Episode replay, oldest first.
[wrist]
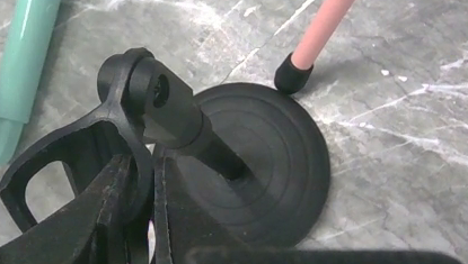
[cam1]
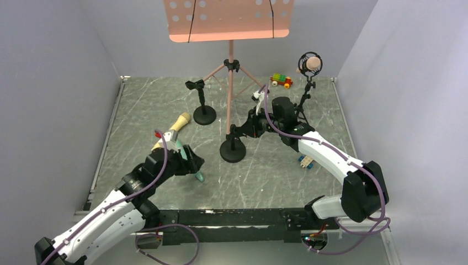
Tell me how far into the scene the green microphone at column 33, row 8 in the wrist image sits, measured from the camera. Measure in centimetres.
35.6
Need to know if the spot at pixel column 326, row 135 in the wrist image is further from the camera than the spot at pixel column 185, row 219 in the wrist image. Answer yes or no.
yes
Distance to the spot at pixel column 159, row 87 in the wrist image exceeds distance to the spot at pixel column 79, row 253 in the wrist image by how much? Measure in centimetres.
8.7
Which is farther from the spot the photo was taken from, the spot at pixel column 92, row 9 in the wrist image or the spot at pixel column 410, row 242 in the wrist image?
spot at pixel column 92, row 9 in the wrist image
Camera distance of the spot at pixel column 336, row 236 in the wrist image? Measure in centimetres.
30.6
